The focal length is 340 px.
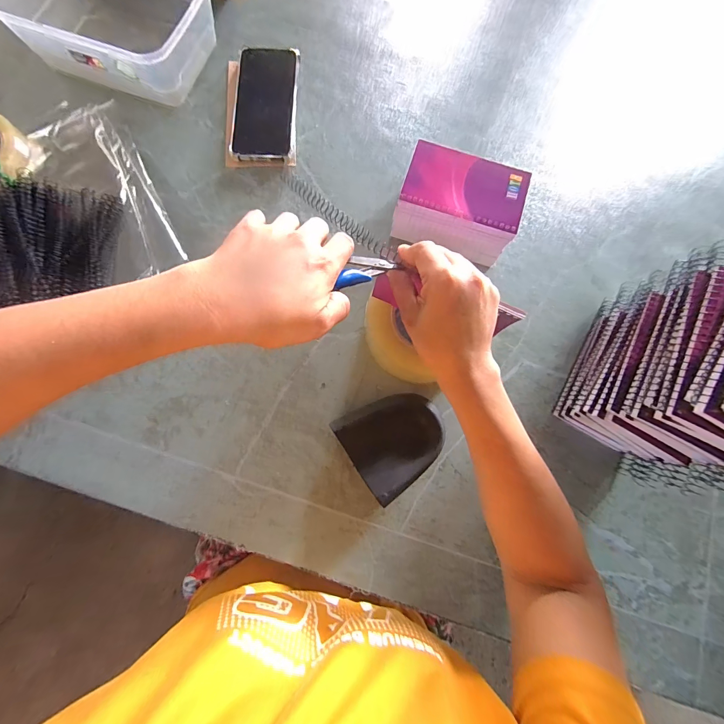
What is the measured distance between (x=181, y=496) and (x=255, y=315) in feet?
0.927

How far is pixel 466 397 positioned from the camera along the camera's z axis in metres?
0.256

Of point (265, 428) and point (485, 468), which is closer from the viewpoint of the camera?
point (485, 468)

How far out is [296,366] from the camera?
39.6cm

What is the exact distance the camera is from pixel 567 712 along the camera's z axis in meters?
0.204

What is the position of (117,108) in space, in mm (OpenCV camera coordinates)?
(-330, -343, 460)

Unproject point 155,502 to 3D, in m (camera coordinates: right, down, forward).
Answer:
(-0.222, 0.151, 0.366)

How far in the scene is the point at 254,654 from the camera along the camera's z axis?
22.2 cm

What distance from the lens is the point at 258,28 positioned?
1.639ft

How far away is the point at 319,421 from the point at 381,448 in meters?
0.078

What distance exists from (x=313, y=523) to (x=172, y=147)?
50.4cm

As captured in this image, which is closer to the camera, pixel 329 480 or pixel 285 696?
pixel 285 696

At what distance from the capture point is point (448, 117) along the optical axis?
1.546 feet

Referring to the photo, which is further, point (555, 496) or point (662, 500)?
point (662, 500)

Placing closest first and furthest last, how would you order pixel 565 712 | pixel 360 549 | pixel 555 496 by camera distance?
pixel 565 712 < pixel 555 496 < pixel 360 549

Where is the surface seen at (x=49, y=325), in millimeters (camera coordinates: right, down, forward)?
(-148, -17, 161)

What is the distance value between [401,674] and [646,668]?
1.015 feet

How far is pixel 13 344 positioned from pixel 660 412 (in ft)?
1.300

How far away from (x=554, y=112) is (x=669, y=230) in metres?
0.224

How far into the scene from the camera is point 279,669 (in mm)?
225

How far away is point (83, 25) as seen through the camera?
501 mm

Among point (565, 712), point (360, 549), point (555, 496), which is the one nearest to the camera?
point (565, 712)

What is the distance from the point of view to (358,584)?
354 millimetres
